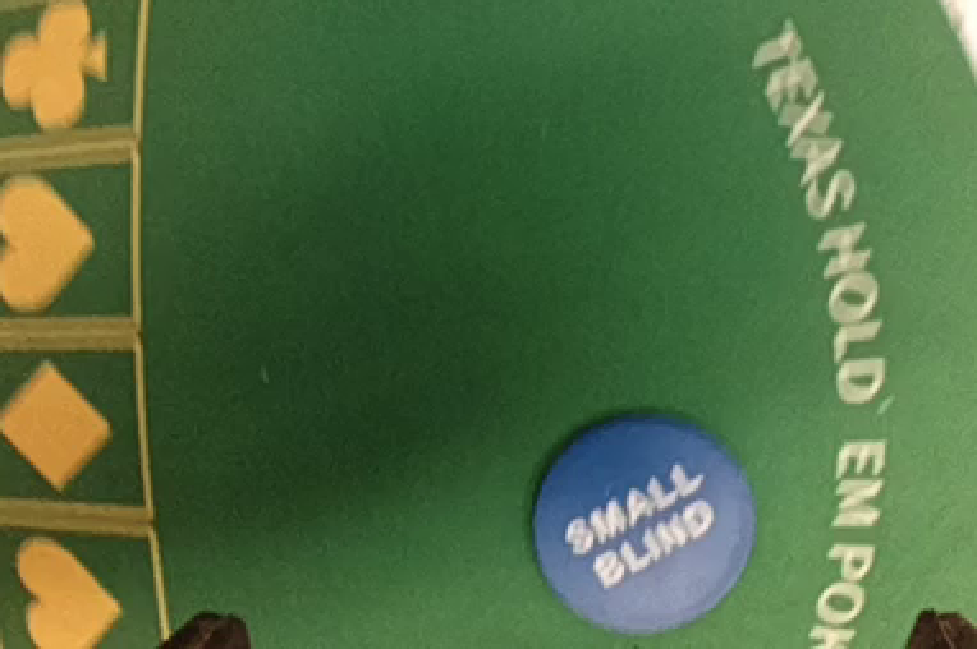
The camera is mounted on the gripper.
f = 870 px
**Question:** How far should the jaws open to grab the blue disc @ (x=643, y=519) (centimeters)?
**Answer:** 4.5 centimeters

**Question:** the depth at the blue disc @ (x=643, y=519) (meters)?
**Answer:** 0.169 meters

